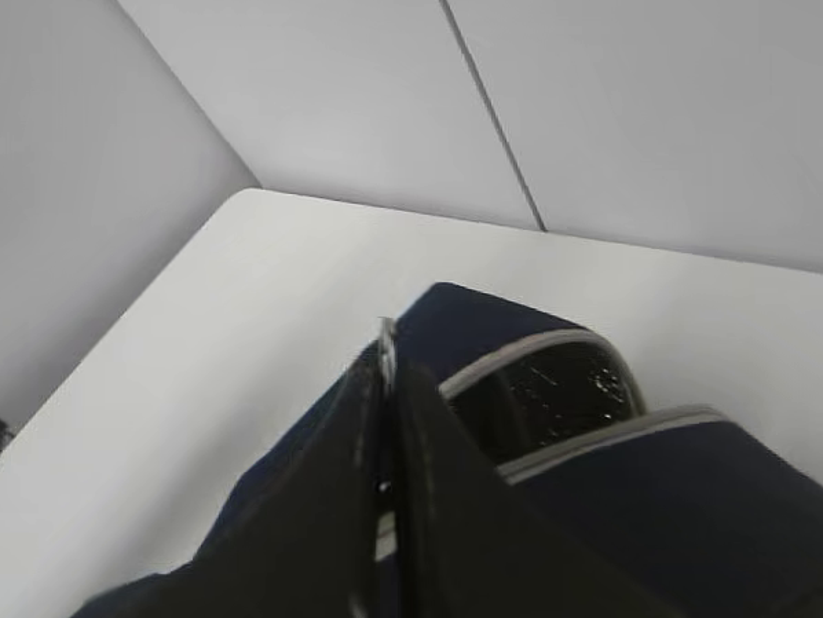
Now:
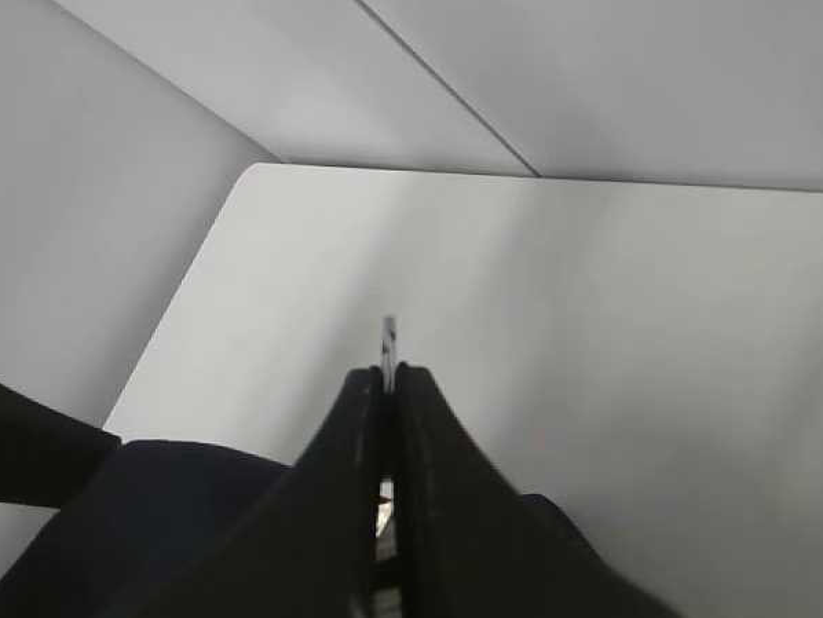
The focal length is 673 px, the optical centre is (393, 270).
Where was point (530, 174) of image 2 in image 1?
[536, 227]
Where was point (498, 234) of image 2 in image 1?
[508, 270]
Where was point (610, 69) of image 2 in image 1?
[653, 146]
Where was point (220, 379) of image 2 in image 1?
[199, 372]
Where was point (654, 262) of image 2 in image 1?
[645, 300]
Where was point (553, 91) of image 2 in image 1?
[598, 158]
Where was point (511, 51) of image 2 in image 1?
[579, 120]
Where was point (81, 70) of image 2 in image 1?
[116, 69]
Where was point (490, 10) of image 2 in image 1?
[580, 86]
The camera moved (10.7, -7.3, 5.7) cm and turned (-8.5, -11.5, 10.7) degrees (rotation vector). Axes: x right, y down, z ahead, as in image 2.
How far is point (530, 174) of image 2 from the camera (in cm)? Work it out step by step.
Match in image 1: (536, 227)
Lens distortion: small
With the camera's turn undone = (536, 227) rotated by (8.5, 11.5, -10.7) degrees = (669, 77)
Shift in x = 669 - 530 = 139 px
Pixels from centre = 669 - 393 = 276 px
Depth = (focal length * move right - pixels from centre * move ahead) / shift = (673 * 10.7 - 276 * 5.7) / 139 = (7201.1 - 1573.2) / 139 = 5627.9 / 139 = 40.5 cm
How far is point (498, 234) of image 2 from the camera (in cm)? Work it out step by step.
Match in image 1: (508, 270)
Lens distortion: small
With the camera's turn undone = (508, 270) rotated by (8.5, 11.5, -10.7) degrees = (644, 130)
Shift in x = 644 - 498 = 146 px
Pixels from centre = 644 - 393 = 251 px
Depth = (focal length * move right - pixels from centre * move ahead) / shift = (673 * 10.7 - 251 * 5.7) / 146 = (7201.1 - 1430.7) / 146 = 5770.4 / 146 = 39.5 cm
